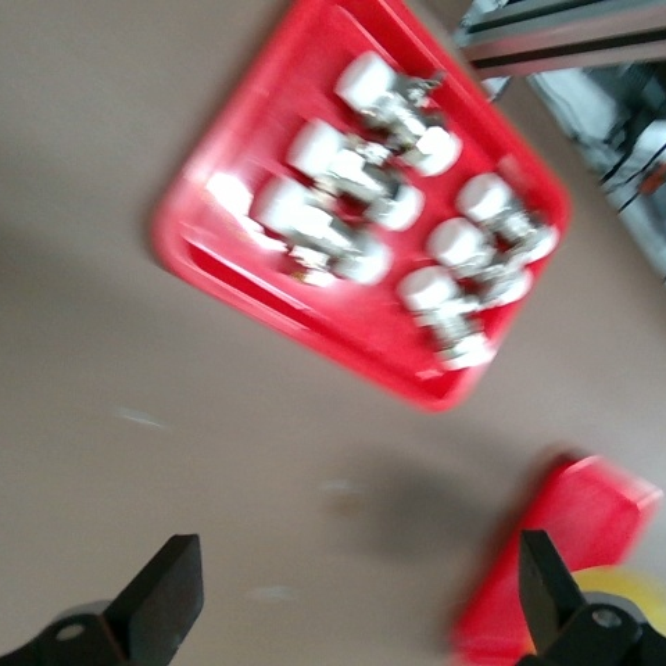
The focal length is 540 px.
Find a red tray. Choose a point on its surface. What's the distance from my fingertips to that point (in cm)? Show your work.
Where the fingertips would meet: at (363, 542), depth ≈ 16.4 cm
Red tray: at (212, 246), depth ≈ 41.6 cm
Ahead = object depth - fingertip depth = 41.6 - 16.4 = 25.2 cm
Right of the fingertips ≈ -13.3 cm
Down from the fingertips ≈ -13.4 cm
Total distance = √(ahead² + right² + down²) = √(25.2² + (-13.3)² + (-13.4)²) = 31.5 cm
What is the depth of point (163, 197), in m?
0.389
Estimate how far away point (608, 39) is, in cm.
37.9
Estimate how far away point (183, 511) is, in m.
0.478
